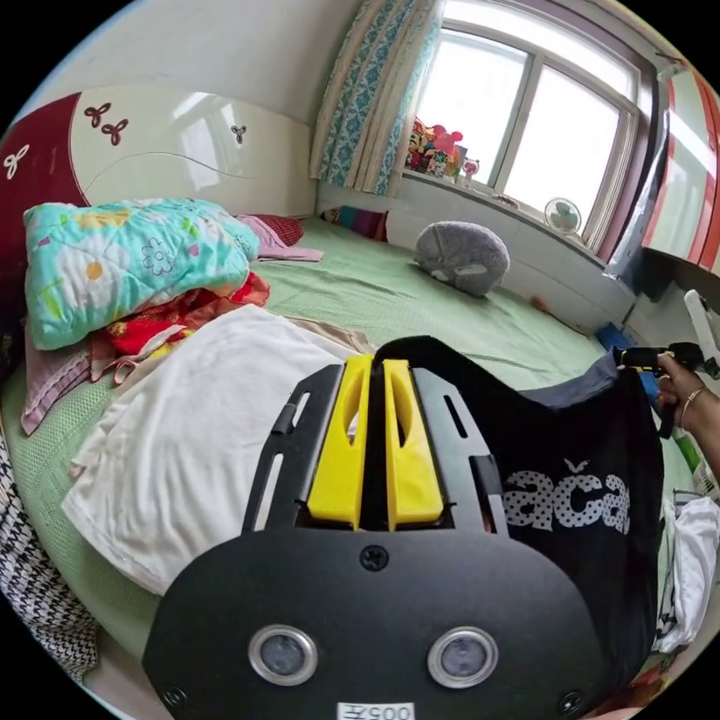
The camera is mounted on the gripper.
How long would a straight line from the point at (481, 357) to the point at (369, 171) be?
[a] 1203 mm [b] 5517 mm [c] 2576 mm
a
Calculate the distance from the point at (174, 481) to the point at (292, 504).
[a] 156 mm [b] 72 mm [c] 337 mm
a
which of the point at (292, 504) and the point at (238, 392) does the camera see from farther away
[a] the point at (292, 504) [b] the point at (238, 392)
b
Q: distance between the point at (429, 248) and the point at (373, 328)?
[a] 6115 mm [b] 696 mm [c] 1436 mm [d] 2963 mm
b
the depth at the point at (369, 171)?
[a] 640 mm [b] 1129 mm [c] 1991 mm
b
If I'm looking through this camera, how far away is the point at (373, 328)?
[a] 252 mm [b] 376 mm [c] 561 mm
c
